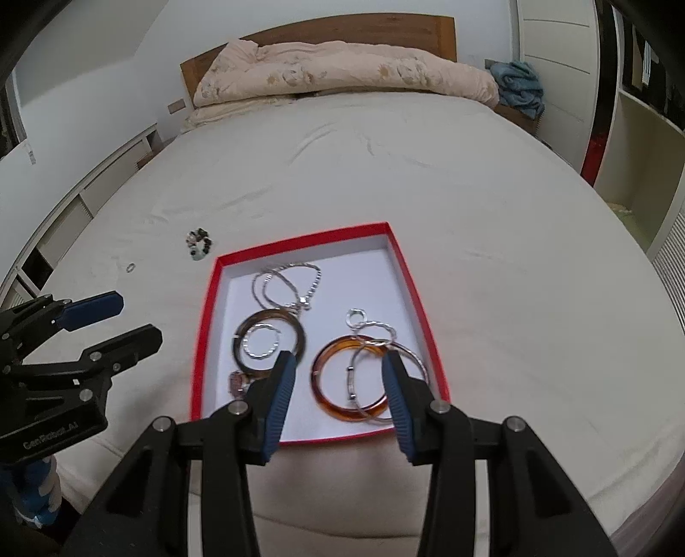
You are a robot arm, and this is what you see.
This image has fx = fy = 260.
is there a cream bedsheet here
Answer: yes
